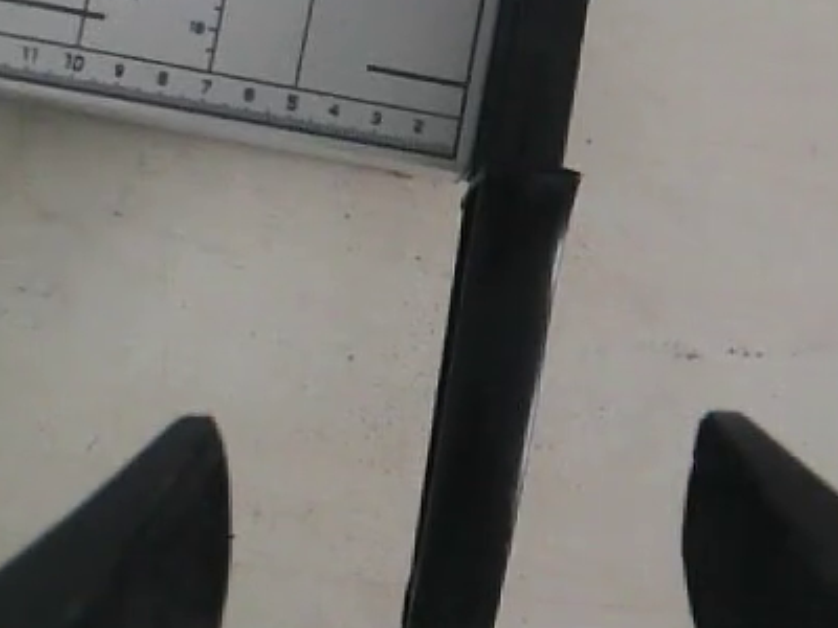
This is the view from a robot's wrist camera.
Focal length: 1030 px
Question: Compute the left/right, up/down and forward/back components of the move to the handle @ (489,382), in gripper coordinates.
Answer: Right 0.6 centimeters; down 2.5 centimeters; forward 6.7 centimeters.

